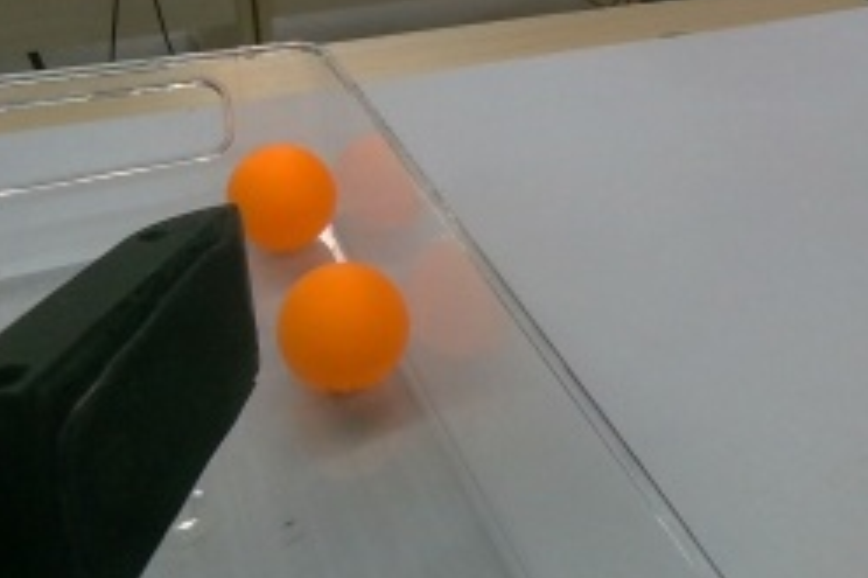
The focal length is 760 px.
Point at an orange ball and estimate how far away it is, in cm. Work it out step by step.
Pixel: (344, 317)
Edges: (278, 327), (407, 327)
Apparent span = 407 - 278 = 129 px
Real span: about 3.8 cm
Distance from the camera = focal length * real span / apparent span = 760 * 3.8 / 129 = 22.4 cm
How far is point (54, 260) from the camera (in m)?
0.29
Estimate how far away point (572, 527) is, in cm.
21.8
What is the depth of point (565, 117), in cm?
41.8
